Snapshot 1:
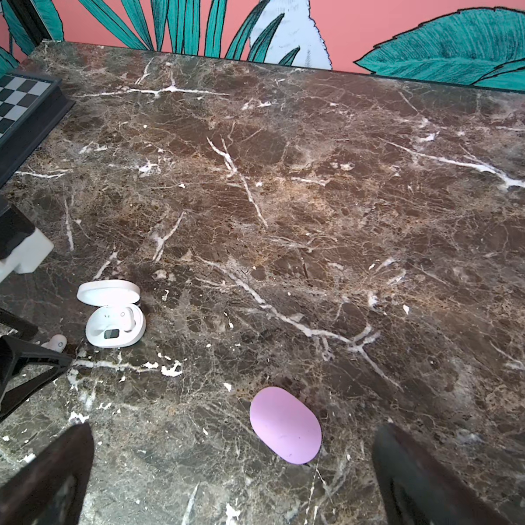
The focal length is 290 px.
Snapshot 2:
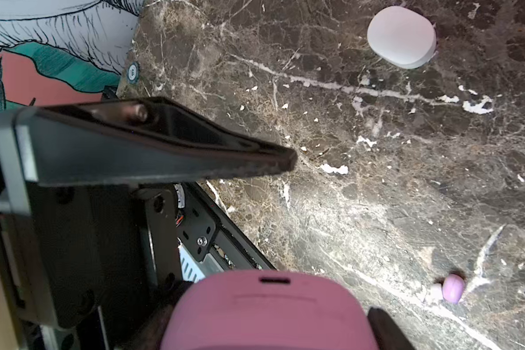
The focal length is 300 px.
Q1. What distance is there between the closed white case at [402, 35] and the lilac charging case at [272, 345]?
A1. ~0.266 metres

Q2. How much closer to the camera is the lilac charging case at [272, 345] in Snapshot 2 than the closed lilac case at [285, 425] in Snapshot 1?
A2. 0.164 metres

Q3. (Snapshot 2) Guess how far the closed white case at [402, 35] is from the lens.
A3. ~0.261 metres

